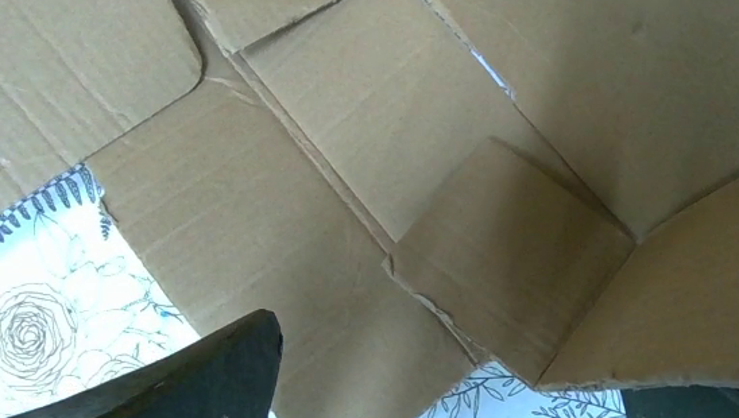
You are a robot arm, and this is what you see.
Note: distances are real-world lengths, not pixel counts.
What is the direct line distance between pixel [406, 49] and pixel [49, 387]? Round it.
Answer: 7in.
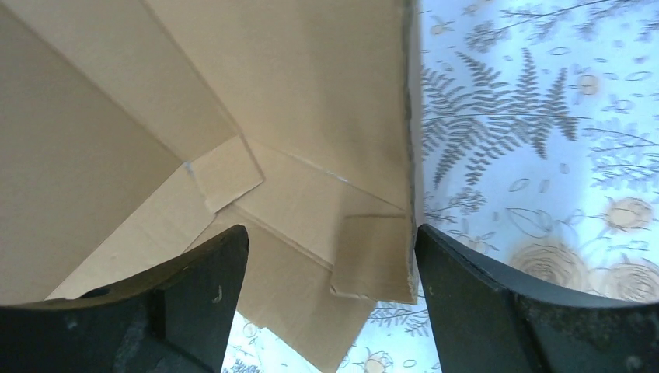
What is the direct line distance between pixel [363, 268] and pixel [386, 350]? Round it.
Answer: 2in.
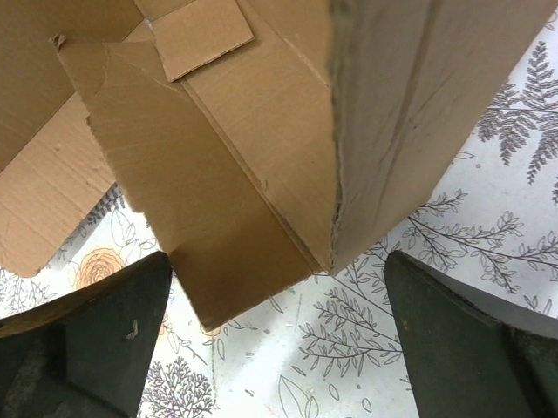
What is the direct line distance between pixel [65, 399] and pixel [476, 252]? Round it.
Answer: 6in.
